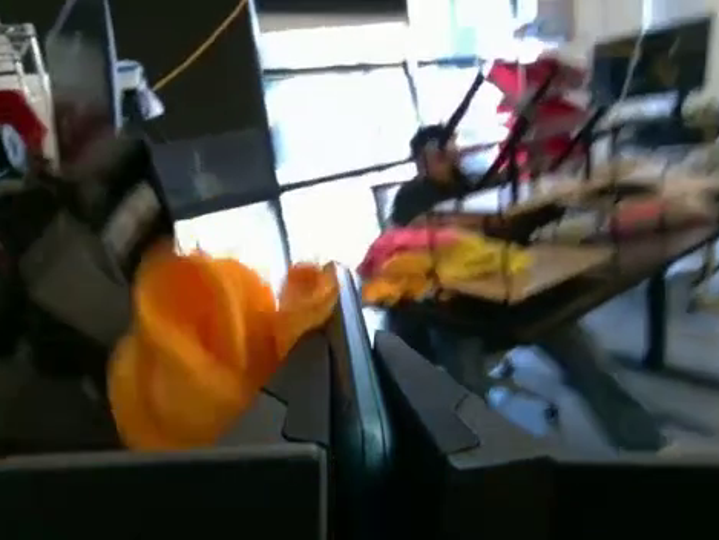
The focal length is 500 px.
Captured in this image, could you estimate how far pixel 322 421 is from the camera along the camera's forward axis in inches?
2.58

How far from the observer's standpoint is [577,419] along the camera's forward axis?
203.8 centimetres

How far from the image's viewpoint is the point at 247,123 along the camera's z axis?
3495 millimetres

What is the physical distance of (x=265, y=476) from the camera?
35 millimetres

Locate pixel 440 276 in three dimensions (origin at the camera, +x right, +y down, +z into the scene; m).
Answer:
(0.198, 0.017, 1.253)

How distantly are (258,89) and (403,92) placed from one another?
4.172 ft

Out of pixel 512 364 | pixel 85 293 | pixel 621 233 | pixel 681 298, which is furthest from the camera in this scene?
pixel 681 298

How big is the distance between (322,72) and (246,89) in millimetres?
653

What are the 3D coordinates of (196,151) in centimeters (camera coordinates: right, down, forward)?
(-115.2, -84.0, 340.8)

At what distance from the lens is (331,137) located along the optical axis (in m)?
3.896

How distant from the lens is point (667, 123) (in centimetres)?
294.1

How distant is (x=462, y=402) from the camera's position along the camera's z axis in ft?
0.241

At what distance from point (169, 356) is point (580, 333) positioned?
180.7 centimetres

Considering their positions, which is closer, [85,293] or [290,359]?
[290,359]

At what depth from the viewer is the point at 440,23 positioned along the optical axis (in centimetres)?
414.3

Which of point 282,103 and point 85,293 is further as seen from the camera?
point 282,103

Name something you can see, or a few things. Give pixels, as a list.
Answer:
- cloth (198, 353)

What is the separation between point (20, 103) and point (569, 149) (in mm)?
2027
